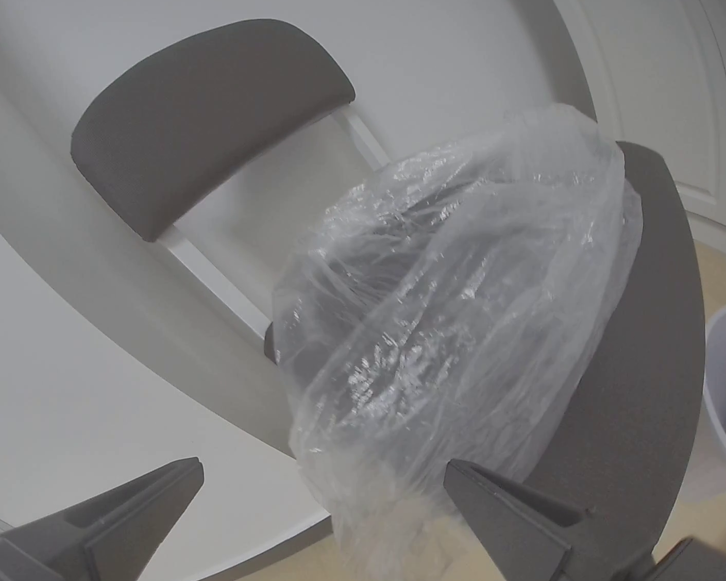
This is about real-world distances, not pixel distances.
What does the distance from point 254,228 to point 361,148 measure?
0.786ft

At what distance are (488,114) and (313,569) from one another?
3.908 feet

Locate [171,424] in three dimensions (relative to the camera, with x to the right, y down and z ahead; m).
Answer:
(-0.212, 0.145, 0.224)

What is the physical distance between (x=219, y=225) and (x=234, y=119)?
0.721 feet

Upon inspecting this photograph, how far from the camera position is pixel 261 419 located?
0.326 metres

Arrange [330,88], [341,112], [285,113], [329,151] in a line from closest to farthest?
1. [285,113]
2. [330,88]
3. [341,112]
4. [329,151]

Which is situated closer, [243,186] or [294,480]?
[294,480]

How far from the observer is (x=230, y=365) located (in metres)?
0.371

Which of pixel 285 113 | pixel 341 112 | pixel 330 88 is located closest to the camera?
pixel 285 113

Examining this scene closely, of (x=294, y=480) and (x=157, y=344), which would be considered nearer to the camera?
(x=157, y=344)

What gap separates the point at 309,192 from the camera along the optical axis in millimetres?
502

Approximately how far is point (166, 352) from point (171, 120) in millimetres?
268

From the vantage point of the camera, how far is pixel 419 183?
0.885 feet

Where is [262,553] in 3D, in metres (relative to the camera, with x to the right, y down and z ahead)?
(-0.196, 0.554, 0.370)

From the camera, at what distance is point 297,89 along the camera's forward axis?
1.050 feet

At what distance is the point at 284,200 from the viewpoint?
48.5 centimetres

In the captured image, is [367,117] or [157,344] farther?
[367,117]

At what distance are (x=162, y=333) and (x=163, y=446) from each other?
140 millimetres

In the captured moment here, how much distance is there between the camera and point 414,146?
580mm

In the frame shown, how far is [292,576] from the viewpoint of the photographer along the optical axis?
1.221 feet

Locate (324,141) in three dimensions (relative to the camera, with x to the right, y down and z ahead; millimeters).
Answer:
(-65, -289, 485)

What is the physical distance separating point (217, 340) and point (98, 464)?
26.0 centimetres

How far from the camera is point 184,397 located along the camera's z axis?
8.86 inches
